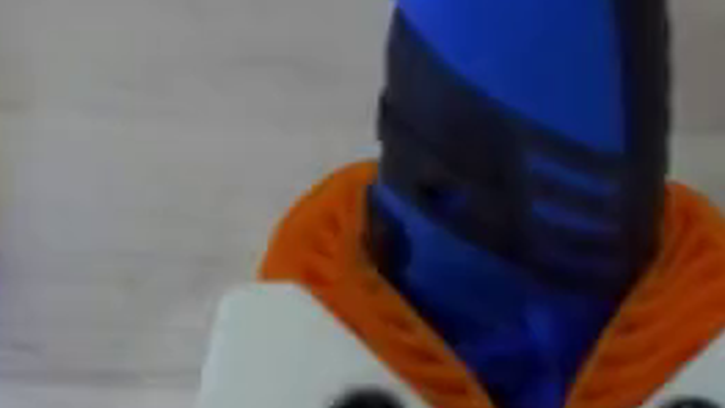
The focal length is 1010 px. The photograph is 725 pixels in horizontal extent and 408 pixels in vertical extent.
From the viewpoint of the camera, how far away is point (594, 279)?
0.16 meters

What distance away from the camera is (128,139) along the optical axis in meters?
0.32

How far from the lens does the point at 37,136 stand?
1.045 feet

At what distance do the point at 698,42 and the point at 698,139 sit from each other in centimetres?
3.0

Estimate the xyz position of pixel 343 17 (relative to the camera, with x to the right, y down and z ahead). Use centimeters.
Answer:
(-0.5, -5.4, 29.6)

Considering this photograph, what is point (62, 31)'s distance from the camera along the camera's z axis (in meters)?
0.31

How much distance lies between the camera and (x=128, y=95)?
31.1 centimetres

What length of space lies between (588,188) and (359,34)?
0.16m

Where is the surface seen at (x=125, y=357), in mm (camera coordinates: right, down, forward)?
(-75, 49, 341)

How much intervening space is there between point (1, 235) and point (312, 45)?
0.12m

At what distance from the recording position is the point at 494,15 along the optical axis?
0.14 metres

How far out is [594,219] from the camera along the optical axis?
154mm

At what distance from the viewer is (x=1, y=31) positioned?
1.010ft

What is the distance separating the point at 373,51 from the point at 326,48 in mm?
14

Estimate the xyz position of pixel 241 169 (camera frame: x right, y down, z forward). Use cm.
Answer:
(-3.6, -1.1, 31.6)

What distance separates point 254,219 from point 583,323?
0.573 ft

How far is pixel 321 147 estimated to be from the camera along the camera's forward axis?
31.0cm
